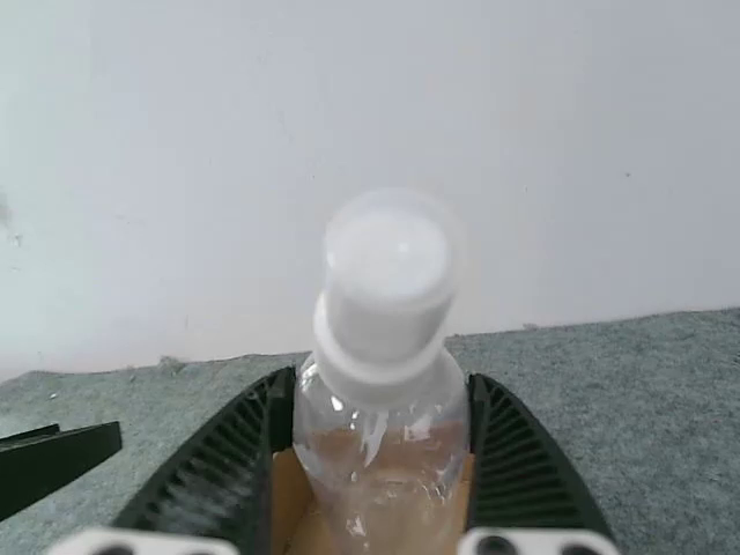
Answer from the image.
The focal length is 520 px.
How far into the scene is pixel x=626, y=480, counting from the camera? The camera is 31.4cm from pixel x=626, y=480.
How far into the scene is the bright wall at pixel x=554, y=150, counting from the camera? The camera is 43.3cm from the bright wall at pixel x=554, y=150.
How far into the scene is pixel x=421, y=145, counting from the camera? The camera is 45.7cm from pixel x=421, y=145.
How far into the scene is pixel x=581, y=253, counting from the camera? The camera is 46.4cm from pixel x=581, y=253.
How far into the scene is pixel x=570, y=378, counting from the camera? The camera is 41.7cm from pixel x=570, y=378.
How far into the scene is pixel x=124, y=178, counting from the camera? The camera is 54.0cm from pixel x=124, y=178.
